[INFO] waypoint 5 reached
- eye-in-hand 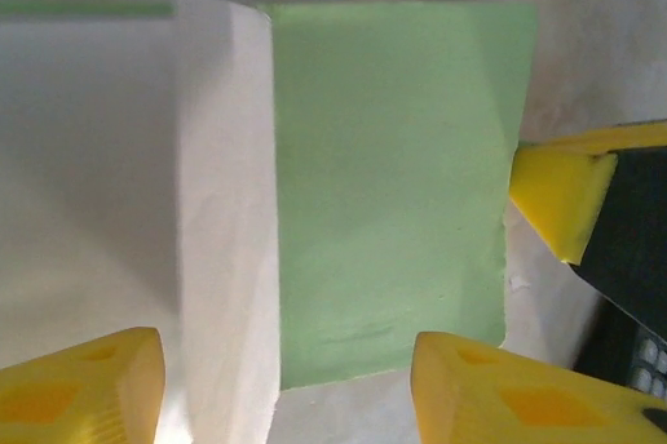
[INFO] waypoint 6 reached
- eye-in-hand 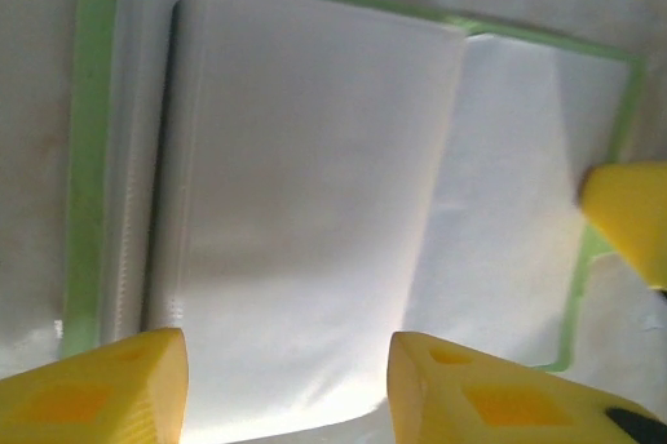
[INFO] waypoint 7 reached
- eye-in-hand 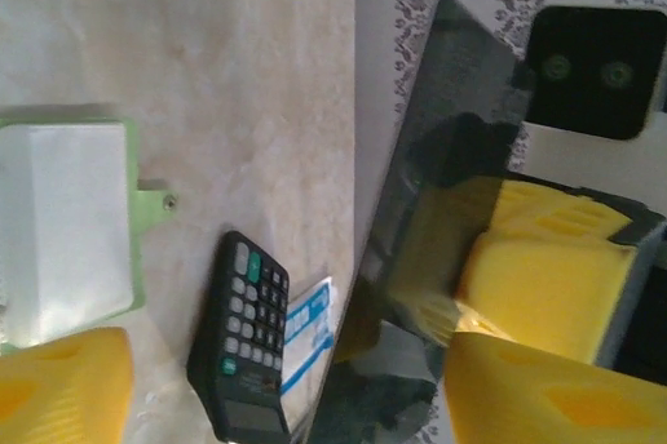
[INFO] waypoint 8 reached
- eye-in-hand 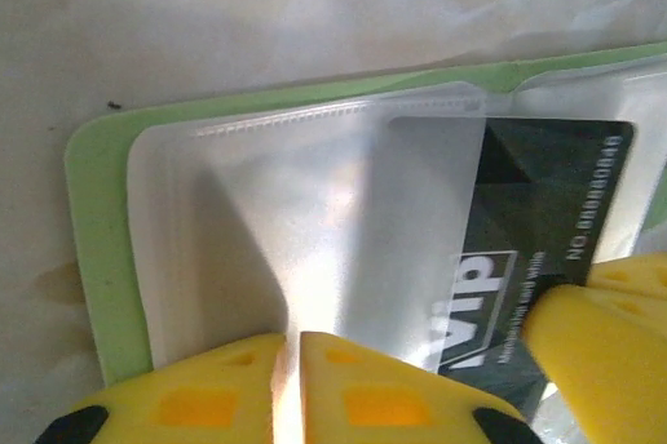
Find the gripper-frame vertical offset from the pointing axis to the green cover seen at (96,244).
1.3 inches up.

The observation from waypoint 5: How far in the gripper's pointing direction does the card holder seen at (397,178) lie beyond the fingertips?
Approx. 2.2 inches.

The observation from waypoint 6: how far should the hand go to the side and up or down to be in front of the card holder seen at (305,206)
Move 0.1 inches right and 0.7 inches up to align with the card holder seen at (305,206).

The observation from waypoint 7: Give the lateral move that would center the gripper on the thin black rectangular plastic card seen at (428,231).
Estimate: 1.0 inches right.

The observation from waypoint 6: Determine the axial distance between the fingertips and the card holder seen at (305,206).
0.9 inches in the pointing direction.

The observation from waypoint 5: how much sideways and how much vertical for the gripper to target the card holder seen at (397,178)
Move 1.2 inches right and 0.3 inches up.

